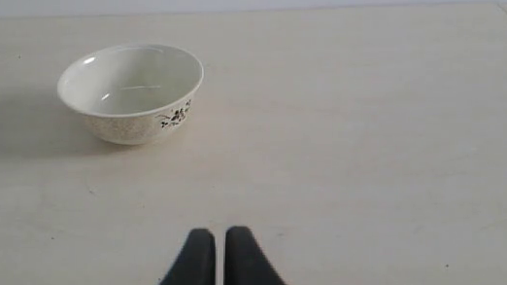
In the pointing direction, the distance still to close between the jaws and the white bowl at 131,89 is 35.8 cm.
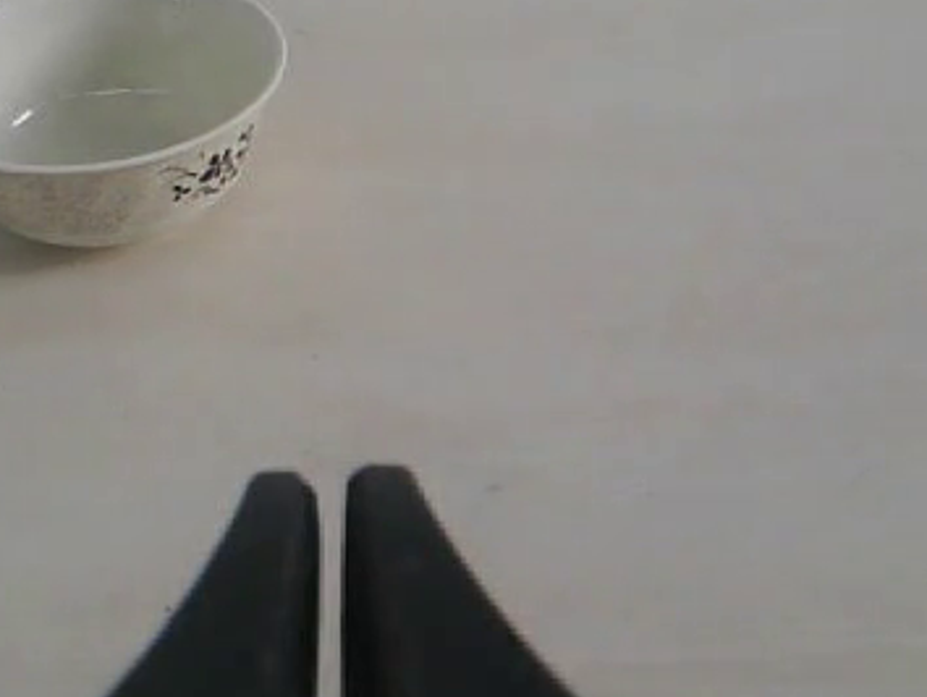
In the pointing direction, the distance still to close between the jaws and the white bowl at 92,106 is 35.7 cm.
